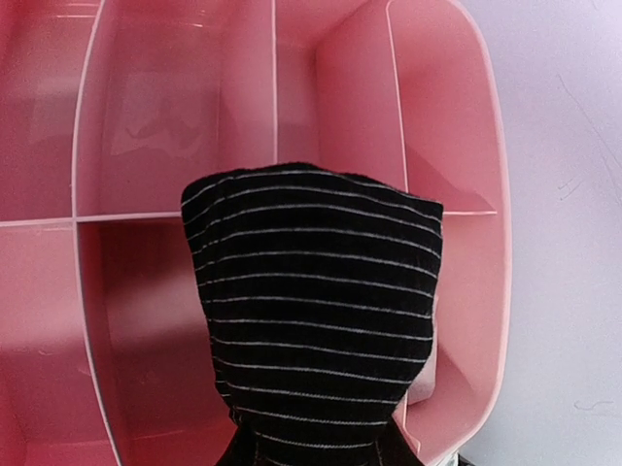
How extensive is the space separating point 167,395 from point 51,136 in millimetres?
161

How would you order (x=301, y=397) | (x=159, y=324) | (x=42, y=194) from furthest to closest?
(x=159, y=324) → (x=42, y=194) → (x=301, y=397)

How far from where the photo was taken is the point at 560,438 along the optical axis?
0.220 meters

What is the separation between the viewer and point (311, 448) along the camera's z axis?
6.1 centimetres

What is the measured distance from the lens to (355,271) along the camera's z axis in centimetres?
6.9

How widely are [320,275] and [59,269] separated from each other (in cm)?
15.3

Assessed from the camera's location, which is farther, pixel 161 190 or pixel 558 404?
pixel 558 404

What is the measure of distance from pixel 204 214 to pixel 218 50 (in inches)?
6.02

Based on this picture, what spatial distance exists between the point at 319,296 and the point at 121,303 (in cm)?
14.5

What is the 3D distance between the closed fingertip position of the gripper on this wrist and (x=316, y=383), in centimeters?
3.6

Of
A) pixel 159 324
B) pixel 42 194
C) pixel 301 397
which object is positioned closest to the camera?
pixel 301 397

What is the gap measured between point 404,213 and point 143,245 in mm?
149

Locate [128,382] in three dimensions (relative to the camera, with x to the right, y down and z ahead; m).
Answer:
(-0.107, 0.088, 0.159)

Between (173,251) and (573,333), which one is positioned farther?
(573,333)

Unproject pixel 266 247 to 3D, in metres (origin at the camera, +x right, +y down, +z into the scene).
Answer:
(-0.010, 0.004, 0.071)

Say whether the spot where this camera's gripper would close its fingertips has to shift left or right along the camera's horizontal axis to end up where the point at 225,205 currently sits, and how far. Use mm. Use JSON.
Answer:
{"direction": "left", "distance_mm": 22}

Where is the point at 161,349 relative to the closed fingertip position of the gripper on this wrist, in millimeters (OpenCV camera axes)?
(-89, 17, 77)

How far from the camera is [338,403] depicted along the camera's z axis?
2.48 inches

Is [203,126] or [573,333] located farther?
[573,333]

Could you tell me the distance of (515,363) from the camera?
26.2 centimetres

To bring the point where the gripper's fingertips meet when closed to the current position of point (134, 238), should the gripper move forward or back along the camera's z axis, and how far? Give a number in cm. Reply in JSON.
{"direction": "forward", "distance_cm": 7.2}

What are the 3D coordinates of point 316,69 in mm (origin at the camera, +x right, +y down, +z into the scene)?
(3, -114, 216)

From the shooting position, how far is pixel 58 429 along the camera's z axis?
0.133 meters

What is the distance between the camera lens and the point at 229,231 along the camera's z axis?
0.074 m

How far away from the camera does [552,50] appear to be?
18.2 cm

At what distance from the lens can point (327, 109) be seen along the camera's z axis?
209 millimetres

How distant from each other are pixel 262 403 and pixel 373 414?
2.4cm
